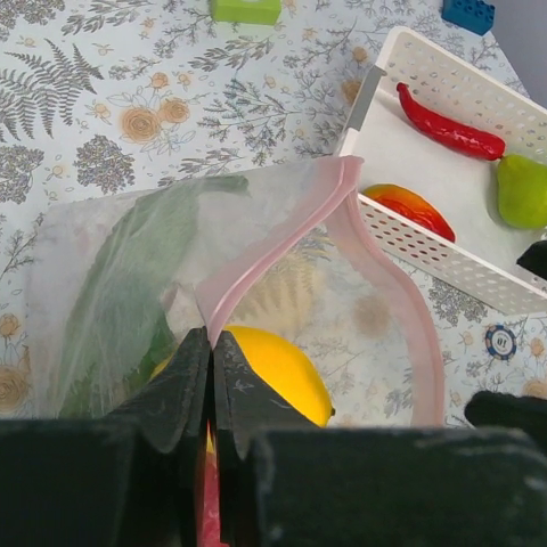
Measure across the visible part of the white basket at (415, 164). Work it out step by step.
Physical size ≈ 21.8 cm
Opposite edges: (433, 275), (526, 98)
Size in pixels = √((526 - 433)² + (275 - 98)²) = 200 px
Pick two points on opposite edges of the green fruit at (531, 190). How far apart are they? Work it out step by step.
Physical size ≈ 7.4 cm
Opposite edges: (518, 228), (542, 164)
Size in pixels = √((542 - 518)² + (228 - 164)²) = 68 px
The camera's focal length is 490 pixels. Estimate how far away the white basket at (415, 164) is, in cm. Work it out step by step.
Depth = focal length × physical size / size in pixels = 490 × 21.8 / 200 = 53.4 cm
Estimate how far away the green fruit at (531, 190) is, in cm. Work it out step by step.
Depth = focal length × physical size / size in pixels = 490 × 7.4 / 68 = 53.3 cm
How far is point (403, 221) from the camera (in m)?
0.463
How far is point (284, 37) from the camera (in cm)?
57.3
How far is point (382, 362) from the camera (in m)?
0.503
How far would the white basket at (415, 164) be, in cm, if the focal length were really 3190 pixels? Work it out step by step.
Depth = focal length × physical size / size in pixels = 3190 × 21.8 / 200 = 347.7 cm
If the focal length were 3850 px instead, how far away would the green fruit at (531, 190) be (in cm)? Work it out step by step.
Depth = focal length × physical size / size in pixels = 3850 × 7.4 / 68 = 419.0 cm
